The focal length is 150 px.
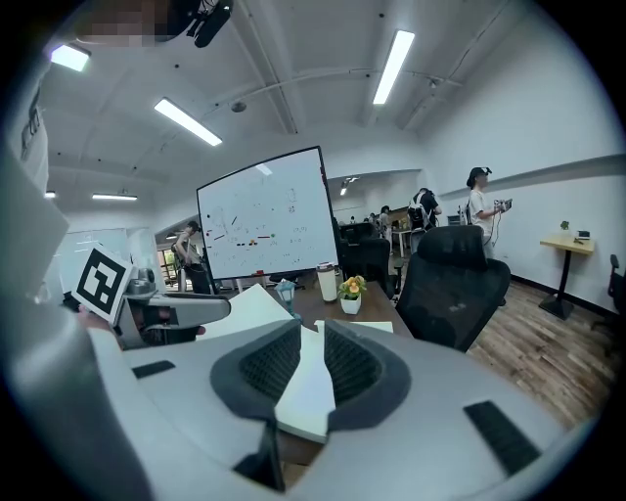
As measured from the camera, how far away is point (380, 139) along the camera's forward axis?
9.006ft

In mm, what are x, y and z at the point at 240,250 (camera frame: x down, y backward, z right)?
(27, -1164, -606)

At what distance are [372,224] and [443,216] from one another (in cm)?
217.3

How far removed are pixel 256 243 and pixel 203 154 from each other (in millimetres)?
3794

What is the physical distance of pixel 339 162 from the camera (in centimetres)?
291.3

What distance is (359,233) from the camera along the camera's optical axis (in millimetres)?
1118

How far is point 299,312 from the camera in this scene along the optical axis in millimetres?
647

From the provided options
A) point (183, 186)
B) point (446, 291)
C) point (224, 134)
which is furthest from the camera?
point (183, 186)

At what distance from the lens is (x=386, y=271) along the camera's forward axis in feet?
3.927

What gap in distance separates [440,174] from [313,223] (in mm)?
3307

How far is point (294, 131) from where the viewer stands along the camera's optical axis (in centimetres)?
279.5

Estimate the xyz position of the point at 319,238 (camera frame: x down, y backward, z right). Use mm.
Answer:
(-68, -1052, 49)

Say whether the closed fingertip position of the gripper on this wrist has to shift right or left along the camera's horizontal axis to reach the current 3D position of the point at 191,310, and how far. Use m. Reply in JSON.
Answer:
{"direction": "left", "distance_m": 0.136}

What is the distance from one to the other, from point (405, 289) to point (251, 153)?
377.4 cm

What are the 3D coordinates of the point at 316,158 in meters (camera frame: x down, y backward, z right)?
(-0.655, -0.981, 0.029)

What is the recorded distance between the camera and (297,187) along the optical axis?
1029 millimetres

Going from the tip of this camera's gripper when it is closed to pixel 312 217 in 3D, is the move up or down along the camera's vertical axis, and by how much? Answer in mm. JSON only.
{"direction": "up", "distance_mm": 268}

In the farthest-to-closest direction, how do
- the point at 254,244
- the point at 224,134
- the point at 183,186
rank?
the point at 183,186 → the point at 224,134 → the point at 254,244

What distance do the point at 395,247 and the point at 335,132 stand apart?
3596mm

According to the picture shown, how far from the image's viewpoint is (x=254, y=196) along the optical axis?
1084 mm

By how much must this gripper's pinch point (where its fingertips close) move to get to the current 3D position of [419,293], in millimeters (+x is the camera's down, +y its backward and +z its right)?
(172, -518, 536)

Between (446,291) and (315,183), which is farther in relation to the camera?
(315,183)

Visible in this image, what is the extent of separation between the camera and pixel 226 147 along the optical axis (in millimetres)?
2881

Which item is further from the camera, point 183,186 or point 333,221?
point 183,186

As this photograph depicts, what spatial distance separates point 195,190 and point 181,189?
21.49 inches

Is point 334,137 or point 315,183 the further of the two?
point 334,137

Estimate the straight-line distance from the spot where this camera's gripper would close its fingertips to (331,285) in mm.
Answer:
598
